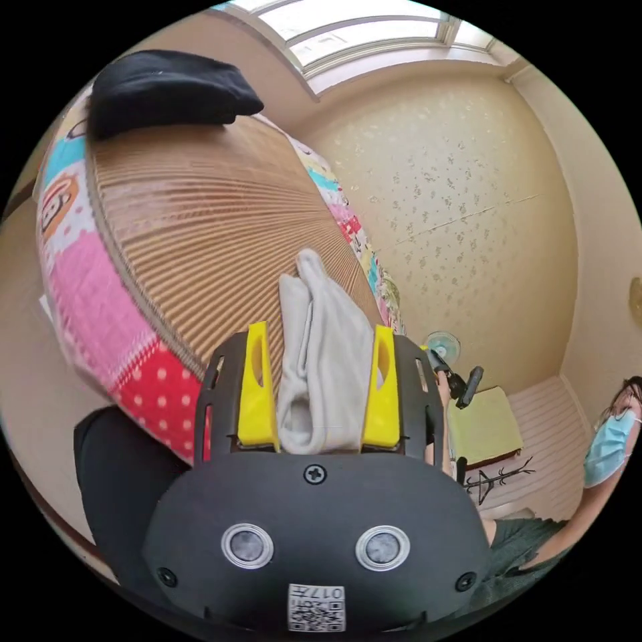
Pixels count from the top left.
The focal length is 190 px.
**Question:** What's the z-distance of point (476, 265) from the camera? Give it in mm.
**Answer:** The camera is 1415 mm from point (476, 265).

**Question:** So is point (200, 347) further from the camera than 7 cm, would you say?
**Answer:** Yes

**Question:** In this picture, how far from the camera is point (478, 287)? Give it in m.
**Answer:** Its depth is about 1.510 m.

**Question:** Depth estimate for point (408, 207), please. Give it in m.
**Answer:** It's 1.370 m away.

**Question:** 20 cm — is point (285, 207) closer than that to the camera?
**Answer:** No

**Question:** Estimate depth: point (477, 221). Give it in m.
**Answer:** Point (477, 221) sits about 1.213 m away.

